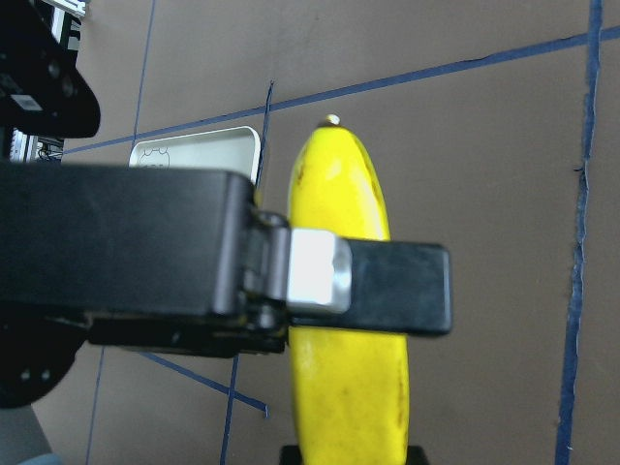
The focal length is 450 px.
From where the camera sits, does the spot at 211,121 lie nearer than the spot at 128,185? Nope
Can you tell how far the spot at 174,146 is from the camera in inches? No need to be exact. 31 in
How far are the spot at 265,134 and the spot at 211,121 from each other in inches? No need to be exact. 6 in
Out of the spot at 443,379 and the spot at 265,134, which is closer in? The spot at 443,379
